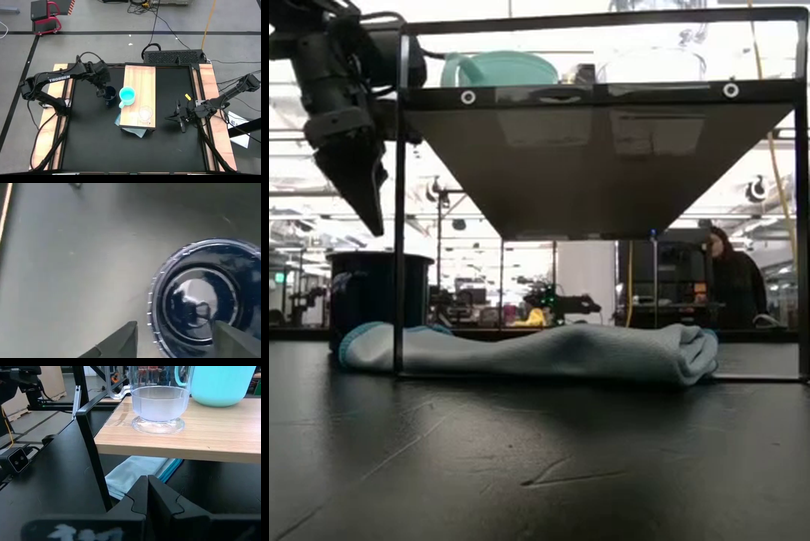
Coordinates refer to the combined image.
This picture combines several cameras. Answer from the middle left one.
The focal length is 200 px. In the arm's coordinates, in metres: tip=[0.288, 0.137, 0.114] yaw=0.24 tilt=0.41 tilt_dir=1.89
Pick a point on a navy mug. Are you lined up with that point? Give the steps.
Navy mug: pixel (221, 316)
Spot straight below the gripper: (171, 320)
Gap right in the picture ≈ 0.051 m
Gap up in the picture ≈ 0.004 m
Picture right, in the arm's axes = (cos(yaw), sin(yaw)) = (cos(0.24), sin(0.24)) = (0.971, 0.238)
Picture up, in the arm's axes = (-sin(yaw), cos(yaw)) = (-0.238, 0.971)
Move = gap right × picture right + gap up × picture up = 0.051 × (0.971, 0.238) + 0.004 × (-0.238, 0.971) = (0.049, 0.016) m
Goal = tip + move = (0.288, 0.137) + (0.049, 0.016) = (0.337, 0.153) m
Distance to move = √(0.049² + 0.016²) = 0.052 m
Lined up (within 0.02 m)? 0.052 ≥ 0.02, so no
